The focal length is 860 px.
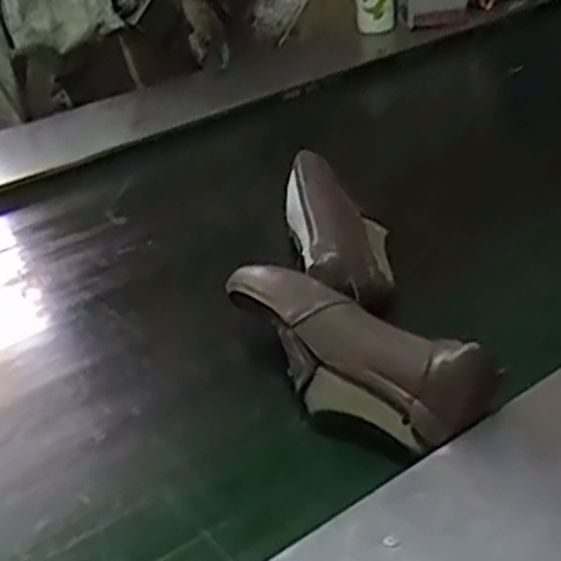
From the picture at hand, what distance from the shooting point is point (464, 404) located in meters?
0.66

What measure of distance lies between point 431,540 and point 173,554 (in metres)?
0.18

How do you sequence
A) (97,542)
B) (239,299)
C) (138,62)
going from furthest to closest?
(138,62) → (239,299) → (97,542)

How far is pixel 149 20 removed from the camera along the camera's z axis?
1.63 metres

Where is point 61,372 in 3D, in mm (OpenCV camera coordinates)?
(-211, 88, 827)

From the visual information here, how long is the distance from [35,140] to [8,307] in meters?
0.68

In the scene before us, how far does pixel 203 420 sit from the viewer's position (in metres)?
0.73

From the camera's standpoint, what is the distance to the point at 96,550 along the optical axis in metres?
0.62

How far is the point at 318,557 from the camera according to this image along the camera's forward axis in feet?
1.82

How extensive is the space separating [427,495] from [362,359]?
13.3cm

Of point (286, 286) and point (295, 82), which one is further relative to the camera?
point (295, 82)

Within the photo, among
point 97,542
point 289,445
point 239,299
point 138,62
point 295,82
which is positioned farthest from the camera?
point 138,62

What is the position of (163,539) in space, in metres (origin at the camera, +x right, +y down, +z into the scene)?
(-0.084, 0.187, 0.623)

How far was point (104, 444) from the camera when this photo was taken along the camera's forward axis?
2.351 ft

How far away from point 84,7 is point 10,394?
99.2cm

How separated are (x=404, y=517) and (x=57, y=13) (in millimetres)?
1309

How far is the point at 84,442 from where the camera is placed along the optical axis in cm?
72.1

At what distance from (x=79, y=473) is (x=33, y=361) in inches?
7.51

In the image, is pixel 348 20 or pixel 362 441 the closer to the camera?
pixel 362 441

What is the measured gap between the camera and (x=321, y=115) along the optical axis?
165.2 centimetres

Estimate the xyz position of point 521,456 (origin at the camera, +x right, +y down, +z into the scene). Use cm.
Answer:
(17.5, 12.8, 62.3)

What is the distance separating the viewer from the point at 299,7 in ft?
5.44
